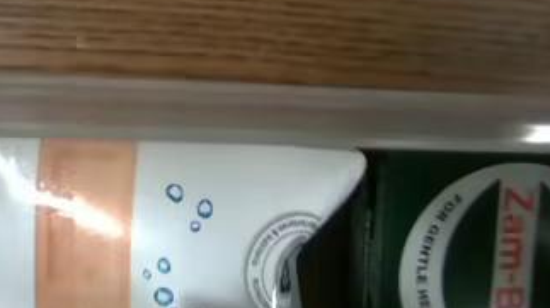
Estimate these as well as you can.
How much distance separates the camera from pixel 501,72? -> 16.9 centimetres
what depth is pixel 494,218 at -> 14.0 centimetres
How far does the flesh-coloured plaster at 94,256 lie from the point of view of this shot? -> 11.4 centimetres
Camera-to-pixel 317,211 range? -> 12.0 centimetres
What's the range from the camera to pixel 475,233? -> 14.0 centimetres
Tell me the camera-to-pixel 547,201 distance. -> 14.3 centimetres
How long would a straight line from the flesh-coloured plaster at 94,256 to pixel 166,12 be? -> 6.8 centimetres
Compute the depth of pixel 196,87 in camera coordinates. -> 14.9 centimetres
